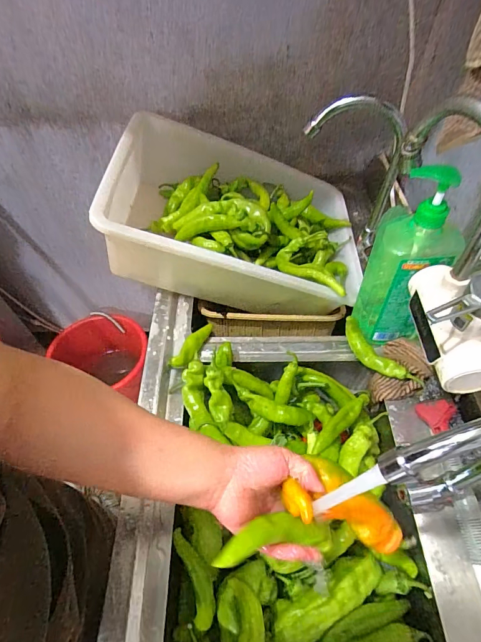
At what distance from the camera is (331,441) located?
0.534 m

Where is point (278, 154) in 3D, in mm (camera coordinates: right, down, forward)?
(89, -386, 862)

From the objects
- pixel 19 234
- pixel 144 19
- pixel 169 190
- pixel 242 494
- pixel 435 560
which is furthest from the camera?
pixel 19 234

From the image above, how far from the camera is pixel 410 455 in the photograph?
0.266 meters

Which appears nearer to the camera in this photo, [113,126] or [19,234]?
[113,126]

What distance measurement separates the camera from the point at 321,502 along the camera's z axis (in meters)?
0.340

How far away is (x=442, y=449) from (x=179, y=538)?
1.162 ft

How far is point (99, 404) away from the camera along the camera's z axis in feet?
1.069

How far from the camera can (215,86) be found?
2.469 ft

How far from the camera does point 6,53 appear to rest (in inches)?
32.29

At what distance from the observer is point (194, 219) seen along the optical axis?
675mm

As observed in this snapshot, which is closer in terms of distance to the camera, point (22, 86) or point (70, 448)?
point (70, 448)

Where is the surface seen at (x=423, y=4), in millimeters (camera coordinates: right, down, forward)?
(288, -499, 584)

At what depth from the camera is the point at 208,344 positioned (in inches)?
24.46

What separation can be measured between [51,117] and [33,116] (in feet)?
0.141

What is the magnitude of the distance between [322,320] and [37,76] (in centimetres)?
83.7

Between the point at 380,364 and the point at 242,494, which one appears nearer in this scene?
the point at 242,494

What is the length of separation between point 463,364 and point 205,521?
0.361 m

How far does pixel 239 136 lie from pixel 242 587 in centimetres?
84.6

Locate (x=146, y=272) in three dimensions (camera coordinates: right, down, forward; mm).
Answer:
(-160, -82, 631)

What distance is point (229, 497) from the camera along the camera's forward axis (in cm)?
33.7

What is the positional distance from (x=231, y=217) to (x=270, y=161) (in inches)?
9.91

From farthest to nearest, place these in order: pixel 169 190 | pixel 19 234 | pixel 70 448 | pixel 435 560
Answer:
pixel 19 234 → pixel 169 190 → pixel 435 560 → pixel 70 448
